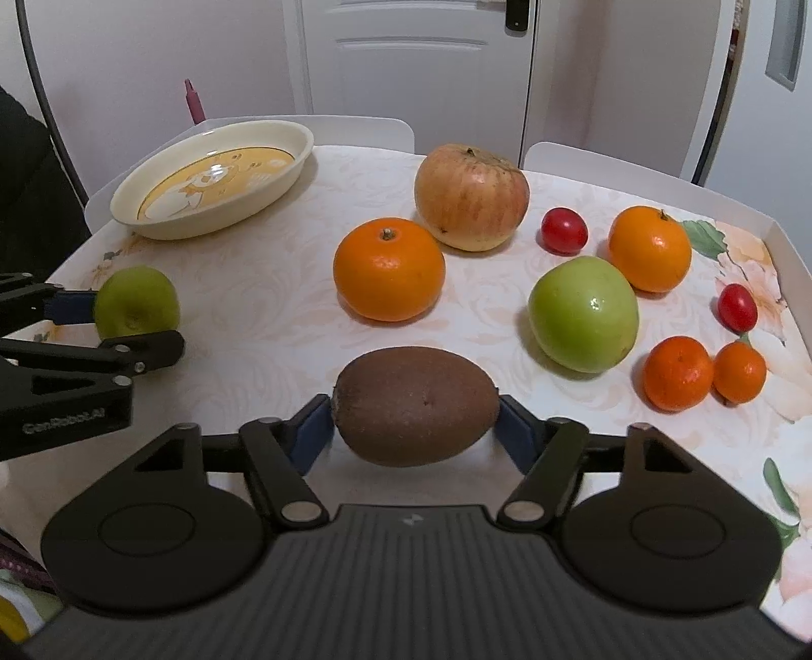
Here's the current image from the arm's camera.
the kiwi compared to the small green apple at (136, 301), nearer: The kiwi.
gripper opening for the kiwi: 5.6 cm.
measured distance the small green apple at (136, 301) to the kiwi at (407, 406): 14.3 cm.
